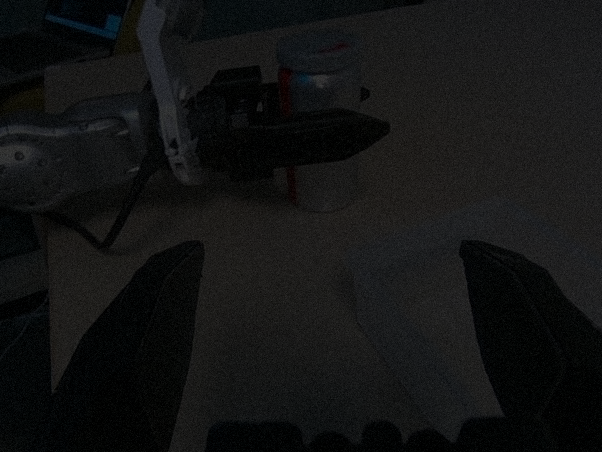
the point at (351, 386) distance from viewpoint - 21.4 centimeters
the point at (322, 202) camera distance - 33.0 centimeters
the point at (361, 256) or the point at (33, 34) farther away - the point at (33, 34)
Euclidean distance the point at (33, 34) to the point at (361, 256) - 81.7 centimeters
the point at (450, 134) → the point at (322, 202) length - 17.0 centimeters
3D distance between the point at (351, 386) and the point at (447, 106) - 35.7 centimeters
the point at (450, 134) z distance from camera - 42.2 centimeters
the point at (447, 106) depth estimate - 47.5 centimeters
